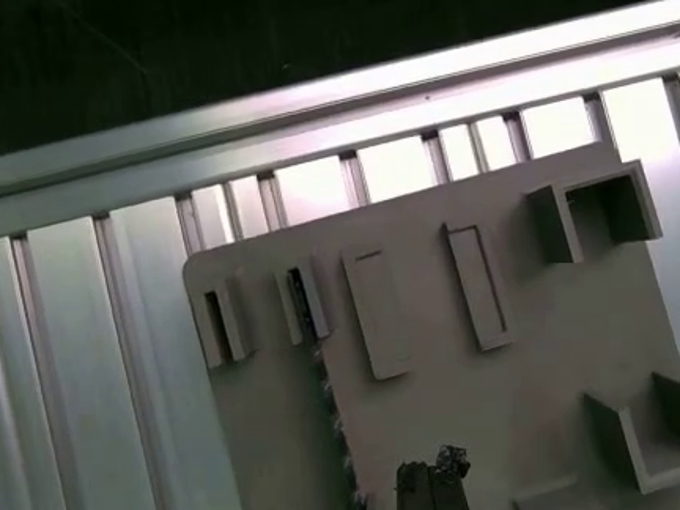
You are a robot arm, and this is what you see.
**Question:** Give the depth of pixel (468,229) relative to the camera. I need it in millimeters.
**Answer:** 271

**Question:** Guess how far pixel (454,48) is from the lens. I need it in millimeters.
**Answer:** 286

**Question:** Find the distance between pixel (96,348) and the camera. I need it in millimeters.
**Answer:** 294

